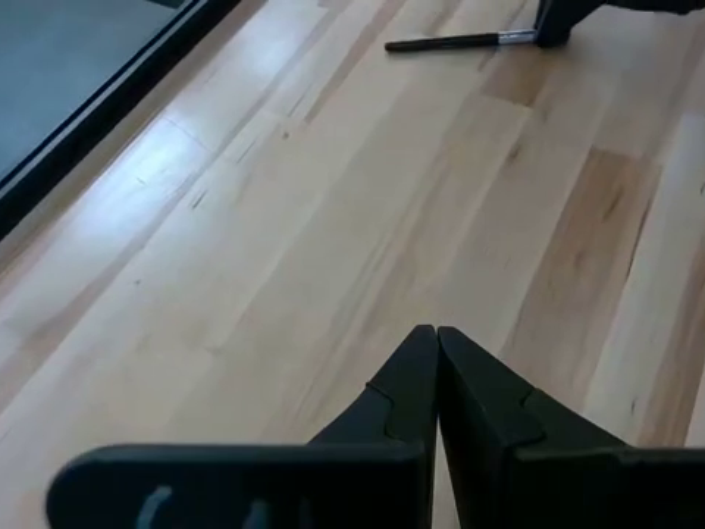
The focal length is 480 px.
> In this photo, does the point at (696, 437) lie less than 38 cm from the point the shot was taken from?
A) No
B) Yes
B) Yes
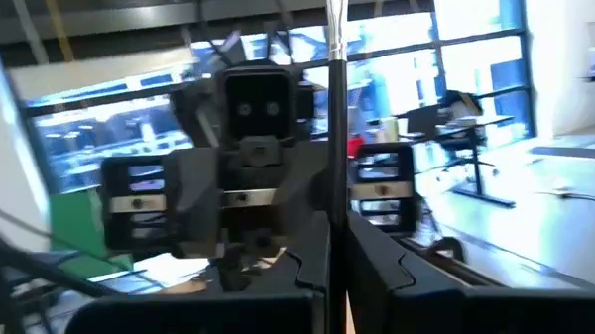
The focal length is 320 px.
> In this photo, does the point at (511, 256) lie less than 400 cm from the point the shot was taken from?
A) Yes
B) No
A) Yes
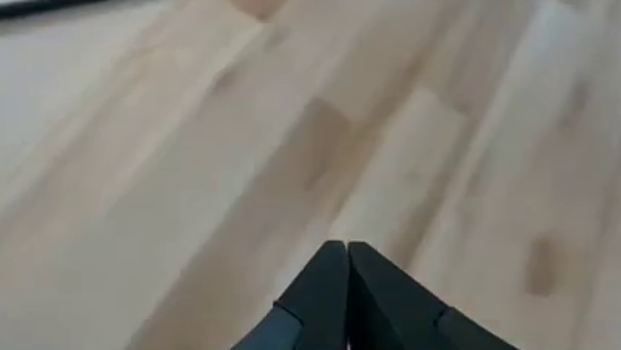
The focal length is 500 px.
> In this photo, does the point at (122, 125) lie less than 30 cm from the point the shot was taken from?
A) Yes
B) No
A) Yes
